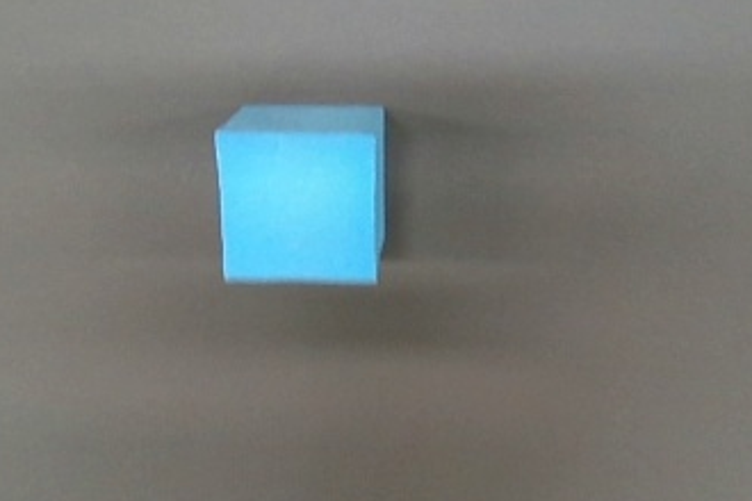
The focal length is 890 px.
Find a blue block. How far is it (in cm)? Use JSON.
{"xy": [299, 192], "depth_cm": 34.8}
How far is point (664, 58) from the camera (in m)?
0.367
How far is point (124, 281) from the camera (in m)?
0.421
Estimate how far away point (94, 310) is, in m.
0.427
